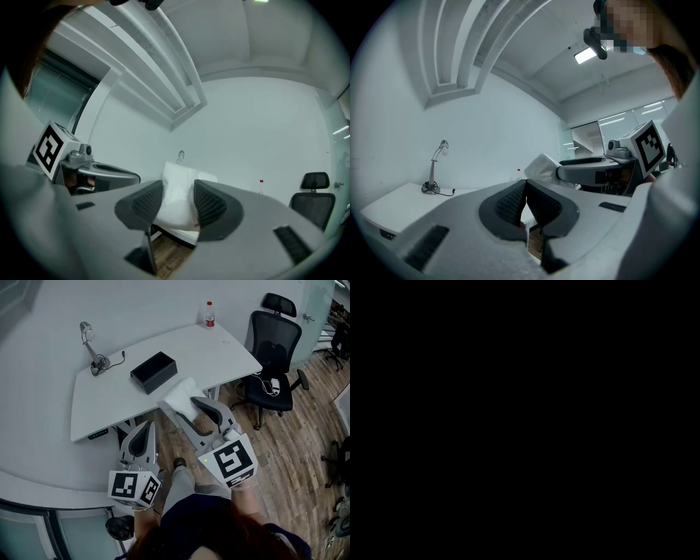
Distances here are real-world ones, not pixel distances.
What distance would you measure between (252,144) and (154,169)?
1.16 meters

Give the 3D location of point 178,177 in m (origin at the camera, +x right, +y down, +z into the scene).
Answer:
(0.004, 0.060, 0.119)

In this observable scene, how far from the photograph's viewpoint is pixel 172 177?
118 mm

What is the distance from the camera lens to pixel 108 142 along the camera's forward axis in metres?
0.58

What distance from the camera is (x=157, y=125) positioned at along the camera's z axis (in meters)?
1.05

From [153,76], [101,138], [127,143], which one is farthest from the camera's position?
[153,76]

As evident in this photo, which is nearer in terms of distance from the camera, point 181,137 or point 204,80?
point 181,137

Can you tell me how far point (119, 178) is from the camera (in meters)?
0.11

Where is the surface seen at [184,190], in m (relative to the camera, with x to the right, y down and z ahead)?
(0.011, 0.075, 0.110)

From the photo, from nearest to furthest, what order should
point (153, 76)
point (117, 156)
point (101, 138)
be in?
point (101, 138) → point (117, 156) → point (153, 76)

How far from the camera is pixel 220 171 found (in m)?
0.77

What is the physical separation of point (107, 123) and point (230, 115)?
1275 millimetres

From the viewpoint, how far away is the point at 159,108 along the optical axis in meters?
1.07

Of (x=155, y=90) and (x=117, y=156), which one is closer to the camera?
(x=117, y=156)

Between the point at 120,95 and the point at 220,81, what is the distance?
139.5cm

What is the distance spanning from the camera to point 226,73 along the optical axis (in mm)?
1211

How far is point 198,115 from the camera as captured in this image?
1.10 m

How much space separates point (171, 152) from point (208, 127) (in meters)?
0.61

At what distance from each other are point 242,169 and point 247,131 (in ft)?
1.34

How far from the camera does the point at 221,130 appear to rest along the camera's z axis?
0.89m

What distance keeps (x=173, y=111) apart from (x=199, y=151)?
2.535 ft

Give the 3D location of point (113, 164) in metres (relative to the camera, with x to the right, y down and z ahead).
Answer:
(-0.557, 0.223, 0.610)
